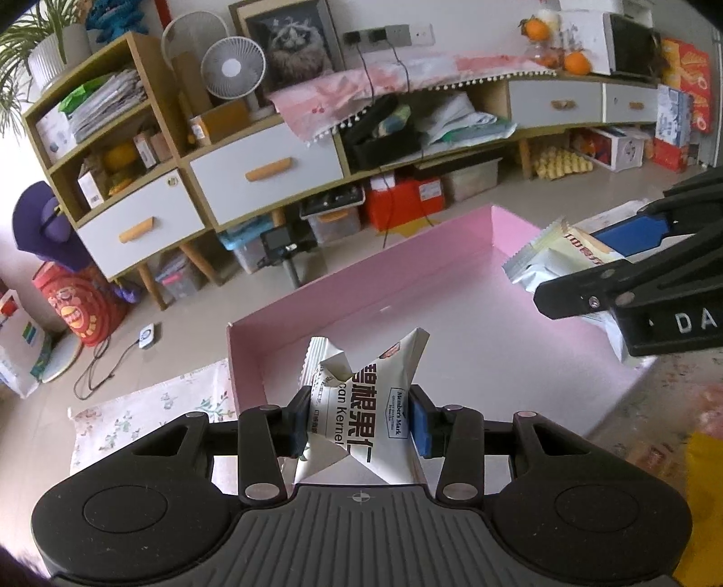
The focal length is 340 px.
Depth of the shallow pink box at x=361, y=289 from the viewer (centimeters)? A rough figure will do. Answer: From where the picture was taken, the shallow pink box at x=361, y=289 is about 27 centimeters away.
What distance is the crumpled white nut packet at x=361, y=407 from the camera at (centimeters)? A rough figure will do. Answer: By my estimate, the crumpled white nut packet at x=361, y=407 is 12 centimeters from the camera.
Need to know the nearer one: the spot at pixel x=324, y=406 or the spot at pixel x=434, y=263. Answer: Of the spot at pixel x=324, y=406 and the spot at pixel x=434, y=263, the shallower in depth is the spot at pixel x=324, y=406.
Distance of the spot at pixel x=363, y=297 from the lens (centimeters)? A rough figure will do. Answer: The spot at pixel x=363, y=297 is at a depth of 27 centimeters.
